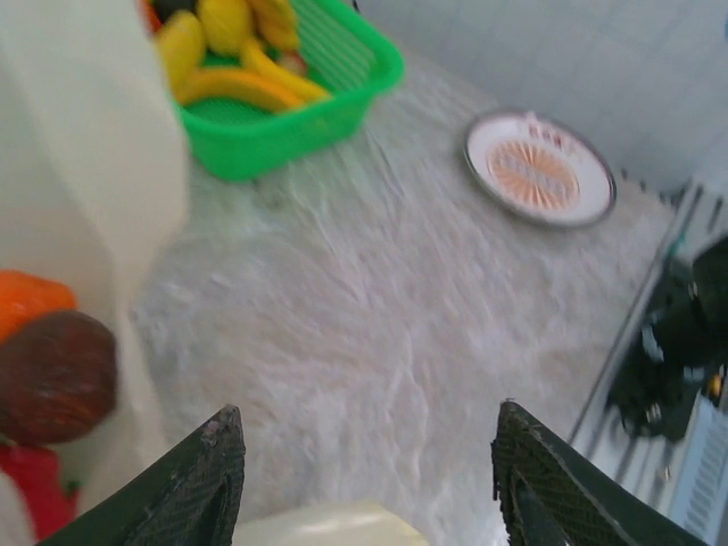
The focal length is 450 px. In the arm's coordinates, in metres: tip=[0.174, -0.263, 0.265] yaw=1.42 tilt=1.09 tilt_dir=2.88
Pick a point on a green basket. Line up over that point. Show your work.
Green basket: at (342, 102)
Spot straight below the gripper: (293, 532)
Offset right in the image ≈ 0.014 m
Offset up in the image ≈ 0.362 m
Image right, in the arm's axes = (cos(yaw), sin(yaw)) = (cos(1.42), sin(1.42)) = (0.150, 0.989)
Image up, in the arm's axes = (-sin(yaw), cos(yaw)) = (-0.989, 0.150)
Move = offset right · image right + offset up · image up = 0.014 · (0.150, 0.989) + 0.362 · (-0.989, 0.150) = (-0.356, 0.068) m
New position = tip + move = (0.174, -0.263) + (-0.356, 0.068) = (-0.182, -0.195) m
Distance to move = √((-0.356)² + 0.068²) = 0.362 m
Already lined up (within 0.02 m)? 0.362 ≥ 0.02, so no
